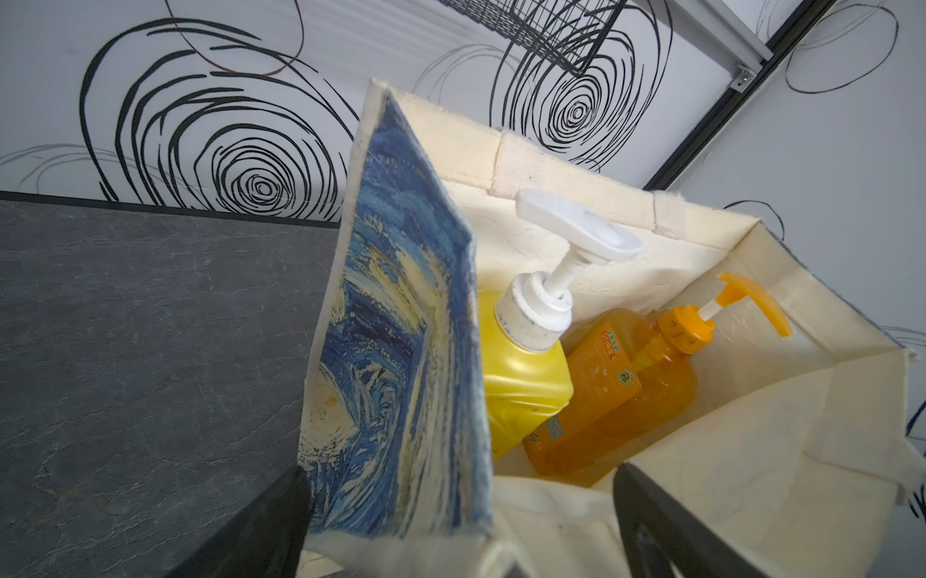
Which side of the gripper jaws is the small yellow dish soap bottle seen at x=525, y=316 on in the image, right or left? right
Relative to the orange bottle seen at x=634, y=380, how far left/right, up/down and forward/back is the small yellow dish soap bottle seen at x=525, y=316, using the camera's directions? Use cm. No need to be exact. left 11; up 6; back 11
